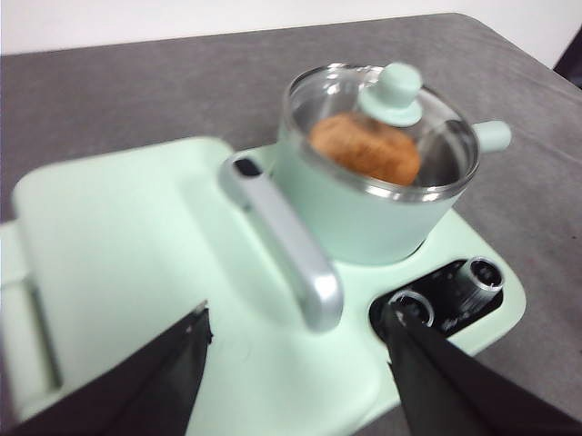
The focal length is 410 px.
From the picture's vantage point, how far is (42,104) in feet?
1.546

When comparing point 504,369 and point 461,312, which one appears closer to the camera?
point 461,312

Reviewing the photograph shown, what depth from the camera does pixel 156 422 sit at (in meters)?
0.087

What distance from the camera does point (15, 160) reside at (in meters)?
0.412

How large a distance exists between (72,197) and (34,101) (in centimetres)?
26.0

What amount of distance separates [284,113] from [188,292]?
0.480 feet

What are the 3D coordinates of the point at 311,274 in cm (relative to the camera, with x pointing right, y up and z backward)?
(0.8, -3.3, -24.3)

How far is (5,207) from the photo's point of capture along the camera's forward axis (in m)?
0.375

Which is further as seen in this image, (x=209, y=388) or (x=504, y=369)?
(x=504, y=369)

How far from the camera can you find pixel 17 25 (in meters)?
0.502

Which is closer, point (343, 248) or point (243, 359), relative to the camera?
point (243, 359)

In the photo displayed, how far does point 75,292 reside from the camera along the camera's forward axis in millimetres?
246

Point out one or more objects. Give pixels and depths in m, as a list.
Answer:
- potato (366,148): 0.317 m

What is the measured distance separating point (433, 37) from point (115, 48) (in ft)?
1.880

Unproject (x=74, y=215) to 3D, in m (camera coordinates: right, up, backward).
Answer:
(-0.151, 0.002, -0.281)

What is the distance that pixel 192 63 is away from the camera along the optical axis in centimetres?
58.5

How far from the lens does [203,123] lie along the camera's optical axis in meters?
0.505

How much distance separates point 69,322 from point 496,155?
1.839 feet
